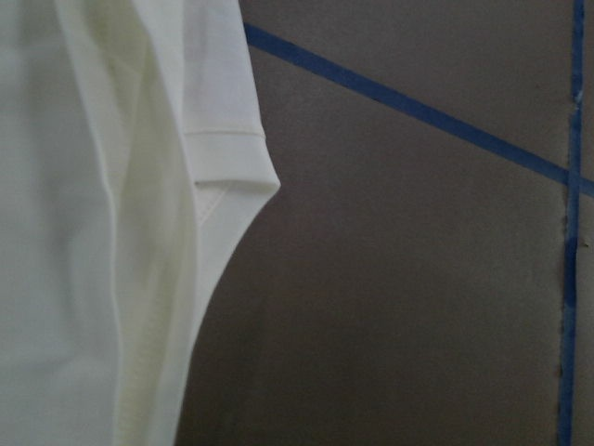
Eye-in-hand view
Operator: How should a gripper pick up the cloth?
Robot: Pinch a raised fold or edge gently and lift slowly so the fabric doesn't slip or snag.
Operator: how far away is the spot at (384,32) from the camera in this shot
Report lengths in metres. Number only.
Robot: 0.225
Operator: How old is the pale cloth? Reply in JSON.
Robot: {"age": null, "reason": "The photo can't show how old the cloth is."}
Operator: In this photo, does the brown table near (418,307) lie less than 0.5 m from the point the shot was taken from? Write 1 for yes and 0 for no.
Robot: 1
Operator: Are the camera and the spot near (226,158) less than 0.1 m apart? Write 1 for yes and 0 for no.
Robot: 0
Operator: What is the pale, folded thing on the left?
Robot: It is a piece of white or cream fabric with stitched seams, probably a garment.
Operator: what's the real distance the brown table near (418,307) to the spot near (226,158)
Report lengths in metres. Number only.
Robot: 0.109
